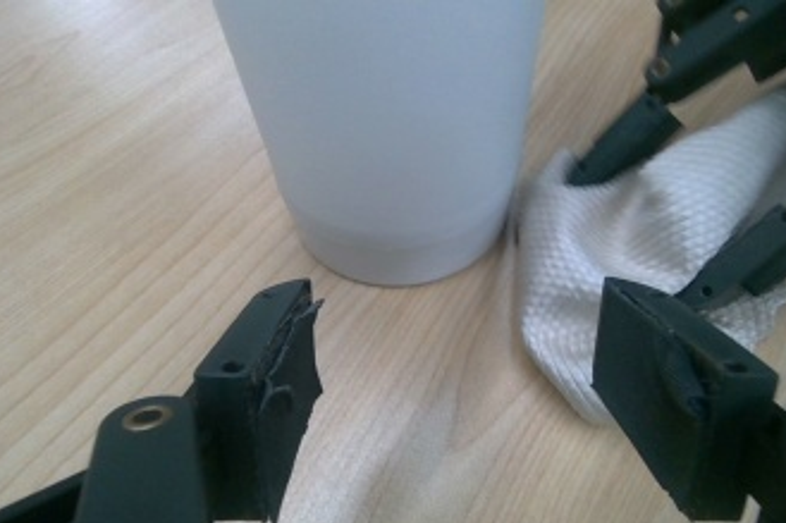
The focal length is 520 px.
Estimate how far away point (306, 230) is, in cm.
17.3
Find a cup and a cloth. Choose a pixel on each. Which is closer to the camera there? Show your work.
Cup: pixel (388, 80), depth ≈ 11.1 cm
Cloth: pixel (639, 228), depth ≈ 15.4 cm
Depths: 11.1 < 15.4
Closer to the camera: cup
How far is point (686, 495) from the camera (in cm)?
7.4
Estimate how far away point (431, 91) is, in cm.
11.6
